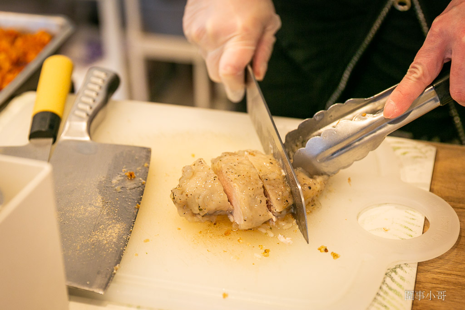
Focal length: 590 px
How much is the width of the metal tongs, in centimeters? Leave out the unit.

5.4

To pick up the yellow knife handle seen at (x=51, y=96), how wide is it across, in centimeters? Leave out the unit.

3.3

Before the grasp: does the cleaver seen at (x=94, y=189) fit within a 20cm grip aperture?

Yes.

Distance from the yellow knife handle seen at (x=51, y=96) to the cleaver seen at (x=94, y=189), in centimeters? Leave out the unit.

14.6

